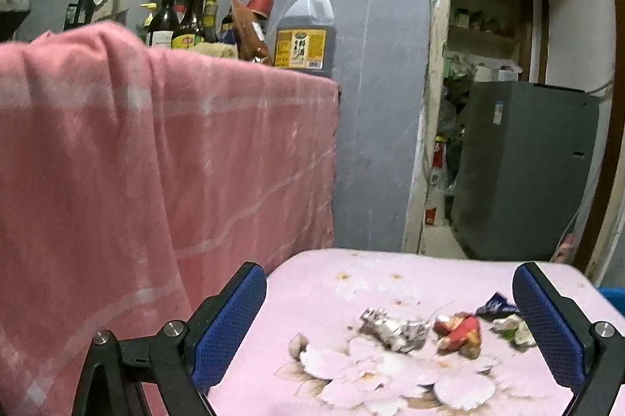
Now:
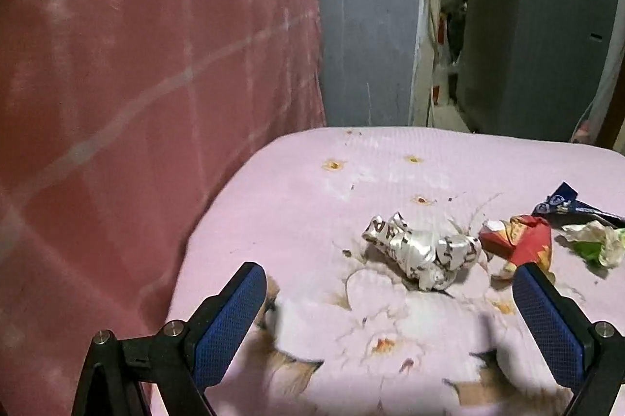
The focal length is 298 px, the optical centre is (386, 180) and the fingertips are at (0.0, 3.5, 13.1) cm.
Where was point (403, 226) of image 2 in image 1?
[384, 314]
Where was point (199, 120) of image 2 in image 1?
[257, 235]
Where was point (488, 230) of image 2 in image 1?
[438, 321]
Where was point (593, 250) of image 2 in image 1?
[513, 335]
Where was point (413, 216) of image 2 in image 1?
[392, 311]
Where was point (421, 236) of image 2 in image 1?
[394, 320]
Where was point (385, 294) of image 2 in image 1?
[370, 350]
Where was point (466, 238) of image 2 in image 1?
[418, 322]
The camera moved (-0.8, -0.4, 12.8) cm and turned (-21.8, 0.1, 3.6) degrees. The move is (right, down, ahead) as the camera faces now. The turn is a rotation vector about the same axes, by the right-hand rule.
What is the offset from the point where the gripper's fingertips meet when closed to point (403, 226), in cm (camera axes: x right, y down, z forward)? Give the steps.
Same point in image 1: (384, 314)
Lens distortion: too large to triangulate
Depth ≈ 16.8 cm
Right of the camera = (x - centre x) × depth / focal length = (403 - 386) × 16.8 / 298 = 1.0 cm
Down from the camera = (y - centre y) × depth / focal length = (226 - 180) × 16.8 / 298 = 2.6 cm
Offset = (right, down, depth) - fingertips = (1.0, 2.6, 16.8) - (0.0, 3.5, 13.1) = (1.0, -0.9, 3.7) cm
Between the fingers? no
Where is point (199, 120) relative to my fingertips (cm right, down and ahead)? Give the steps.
Same point in image 1: (257, 235)
Lens distortion: too large to triangulate
Depth ≈ 18.7 cm
Right of the camera ≈ -13.9 cm
Down from the camera ≈ -4.5 cm
Offset = (right, down, depth) - fingertips = (-13.9, -4.5, 18.7) - (0.0, 3.5, 13.1) = (-13.9, -8.0, 5.6) cm
Between the fingers? no
